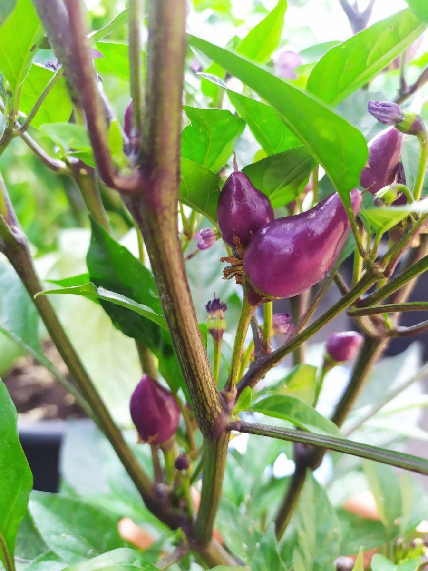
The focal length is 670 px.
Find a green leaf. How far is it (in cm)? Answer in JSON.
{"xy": [302, 119], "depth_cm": 15.5}
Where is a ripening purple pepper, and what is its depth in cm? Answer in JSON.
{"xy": [298, 248], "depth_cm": 16.3}
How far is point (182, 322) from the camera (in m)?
0.16
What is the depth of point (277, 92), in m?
0.15
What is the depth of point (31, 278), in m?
0.20
